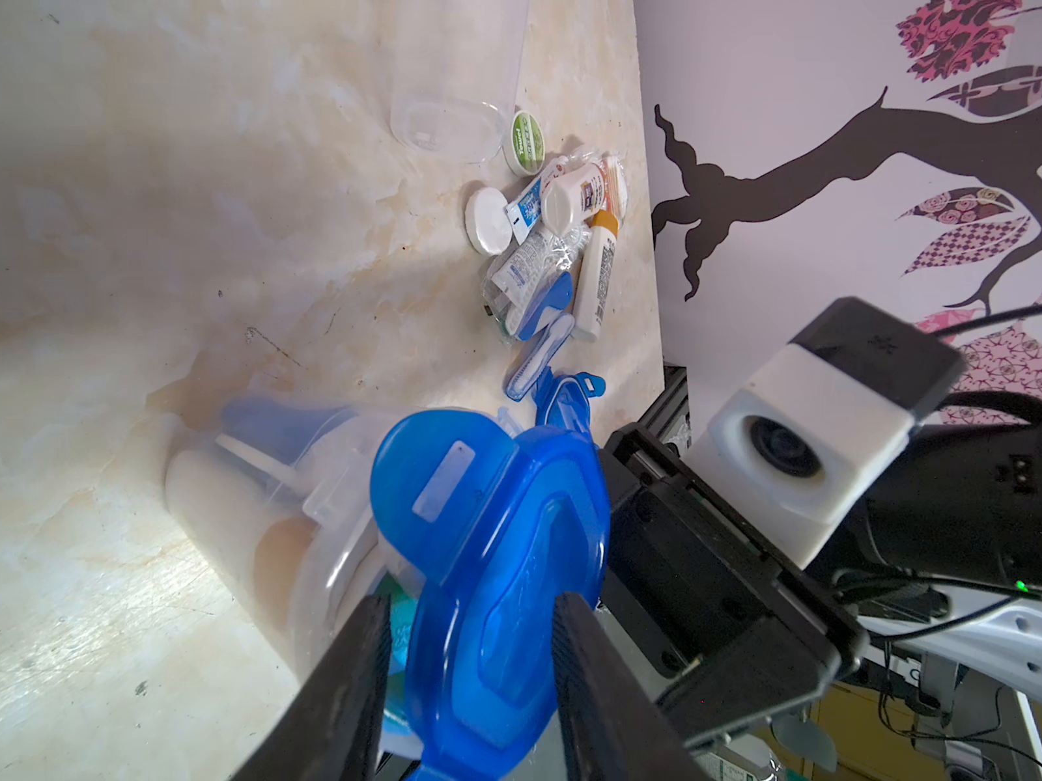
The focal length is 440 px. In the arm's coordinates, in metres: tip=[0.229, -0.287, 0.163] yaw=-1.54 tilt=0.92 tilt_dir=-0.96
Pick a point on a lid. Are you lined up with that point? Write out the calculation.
Lid: at (497, 541)
Where the gripper would land if lowered straight down: (217, 491)
Gap right in the picture ≈ 0.005 m
Gap up in the picture ≈ 0.017 m, ignoring height (the point only appears below the landing spot because of the viewpoint)
Picture right, in the arm's axes = (cos(yaw), sin(yaw)) = (cos(-1.54), sin(-1.54)) = (0.031, -1.000)
Picture up, in the arm's axes = (-sin(yaw), cos(yaw)) = (1.000, 0.031)
Move = gap right × picture right + gap up × picture up = 0.005 × (0.031, -1.000) + 0.017 × (1.000, 0.031) = (0.017, -0.004) m
Target = tip + move = (0.229, -0.287) + (0.017, -0.004) = (0.246, -0.291) m
Distance to move = √(0.017² + (-0.004)²) = 0.017 m
Lined up (within 0.02 m)? 0.017 < 0.02, so yes
